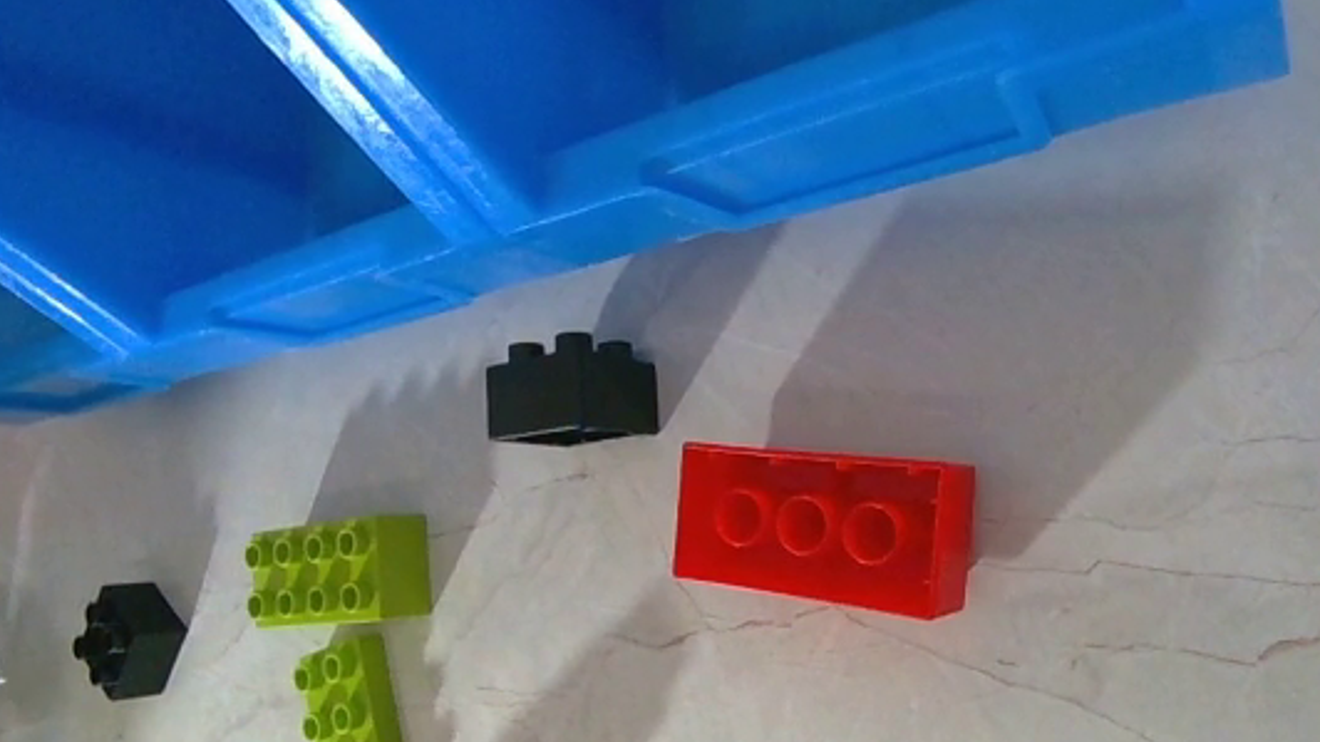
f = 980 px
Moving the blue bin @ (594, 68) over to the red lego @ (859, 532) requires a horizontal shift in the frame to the right.
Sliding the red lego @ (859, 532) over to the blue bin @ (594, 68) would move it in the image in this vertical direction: up.
